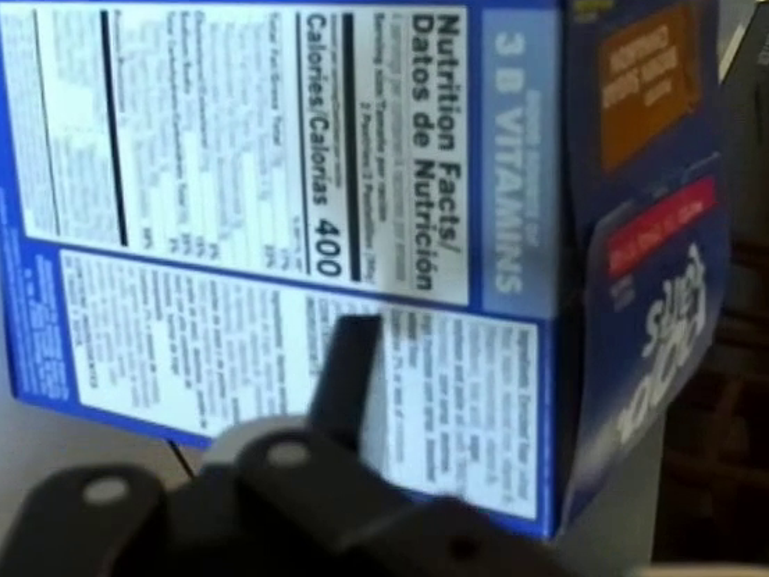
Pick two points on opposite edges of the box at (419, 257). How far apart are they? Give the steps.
Physical size ≈ 15.7 cm
Edges: (1, 263), (726, 253)
Apparent size = √((726 − 1)² + (263 − 253)²) = 725 px
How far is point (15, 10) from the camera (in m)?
0.205
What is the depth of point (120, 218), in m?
0.203
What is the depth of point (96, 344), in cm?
21.6
